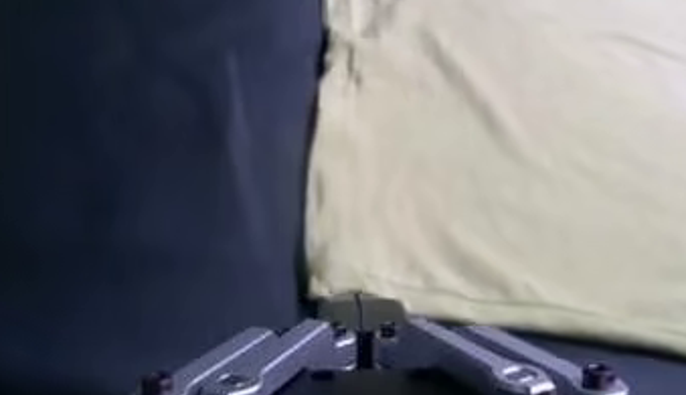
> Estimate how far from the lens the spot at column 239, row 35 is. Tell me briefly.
About 0.364 metres from the camera.
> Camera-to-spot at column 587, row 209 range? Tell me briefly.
Depth: 0.334 metres.
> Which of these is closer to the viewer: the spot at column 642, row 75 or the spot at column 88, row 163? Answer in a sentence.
The spot at column 88, row 163 is in front.
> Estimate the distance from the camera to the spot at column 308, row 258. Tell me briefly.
Depth: 0.267 metres.
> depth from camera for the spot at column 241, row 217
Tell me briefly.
Close to 0.274 metres.
